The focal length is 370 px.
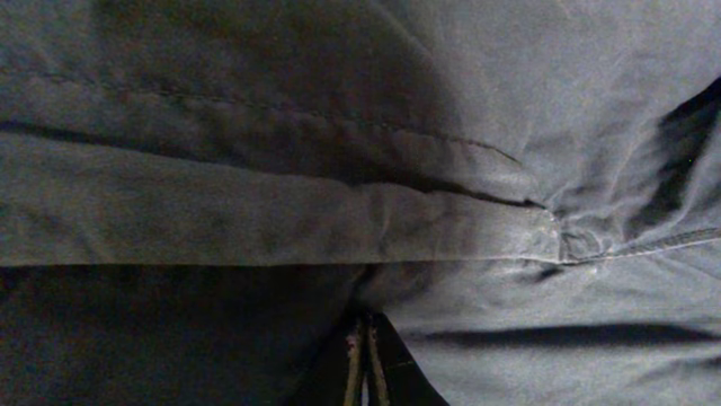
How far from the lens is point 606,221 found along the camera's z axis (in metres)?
0.128

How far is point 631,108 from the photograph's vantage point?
12.4 cm

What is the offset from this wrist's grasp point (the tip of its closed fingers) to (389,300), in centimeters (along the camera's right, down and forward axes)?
(0.8, -0.7, 0.4)

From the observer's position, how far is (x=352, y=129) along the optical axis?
3.62 inches

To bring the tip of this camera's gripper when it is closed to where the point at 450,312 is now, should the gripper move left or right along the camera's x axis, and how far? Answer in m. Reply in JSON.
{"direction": "right", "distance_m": 0.027}

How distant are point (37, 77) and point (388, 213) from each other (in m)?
0.078

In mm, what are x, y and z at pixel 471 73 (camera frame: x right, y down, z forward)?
(30, -36, 101)

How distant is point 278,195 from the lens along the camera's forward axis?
0.285 ft

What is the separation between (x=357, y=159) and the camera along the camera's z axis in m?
0.096

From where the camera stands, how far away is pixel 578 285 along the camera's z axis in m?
0.126

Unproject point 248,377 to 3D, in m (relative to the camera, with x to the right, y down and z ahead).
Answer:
(-0.028, 0.042, 0.089)

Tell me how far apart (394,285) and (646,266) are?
111mm

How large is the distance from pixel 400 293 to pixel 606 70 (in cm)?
9.6

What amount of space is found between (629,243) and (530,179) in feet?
0.192

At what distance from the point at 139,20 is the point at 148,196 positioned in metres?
0.035

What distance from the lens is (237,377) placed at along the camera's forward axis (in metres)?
0.088

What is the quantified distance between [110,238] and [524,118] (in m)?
0.111

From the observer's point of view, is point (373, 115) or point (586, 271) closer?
point (373, 115)

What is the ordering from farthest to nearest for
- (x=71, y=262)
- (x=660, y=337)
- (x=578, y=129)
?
(x=660, y=337)
(x=578, y=129)
(x=71, y=262)

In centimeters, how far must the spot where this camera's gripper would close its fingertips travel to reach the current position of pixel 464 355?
4.1

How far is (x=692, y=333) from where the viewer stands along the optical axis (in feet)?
0.531

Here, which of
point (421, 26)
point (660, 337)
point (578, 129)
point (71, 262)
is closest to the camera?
point (71, 262)

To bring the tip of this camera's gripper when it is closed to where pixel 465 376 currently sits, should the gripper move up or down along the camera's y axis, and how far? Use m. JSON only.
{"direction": "down", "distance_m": 0.022}

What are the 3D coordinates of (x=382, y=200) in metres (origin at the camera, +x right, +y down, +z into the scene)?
(0.005, -0.001, 0.095)

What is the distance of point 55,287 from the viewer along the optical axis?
3.03 inches

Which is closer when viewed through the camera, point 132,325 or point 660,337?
point 132,325
